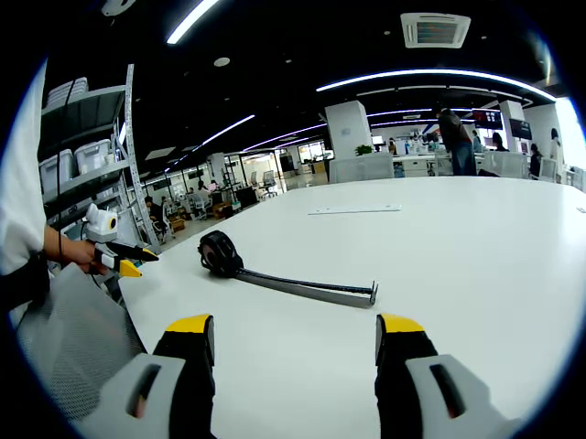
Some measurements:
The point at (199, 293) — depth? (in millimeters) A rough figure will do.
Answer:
around 305 mm
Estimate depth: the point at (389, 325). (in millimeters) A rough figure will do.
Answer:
around 119 mm
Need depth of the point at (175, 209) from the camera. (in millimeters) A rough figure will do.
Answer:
around 4720 mm
